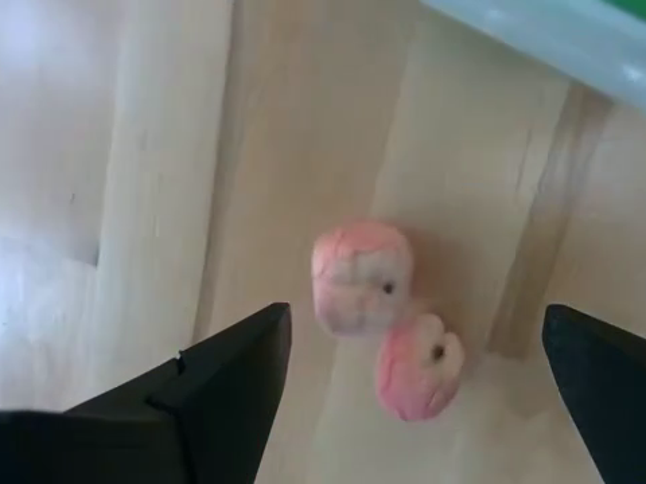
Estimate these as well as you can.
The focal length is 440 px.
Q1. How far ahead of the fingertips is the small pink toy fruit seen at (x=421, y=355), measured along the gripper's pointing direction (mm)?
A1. 13 millimeters

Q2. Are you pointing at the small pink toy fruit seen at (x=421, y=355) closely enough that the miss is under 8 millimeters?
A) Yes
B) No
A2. B)

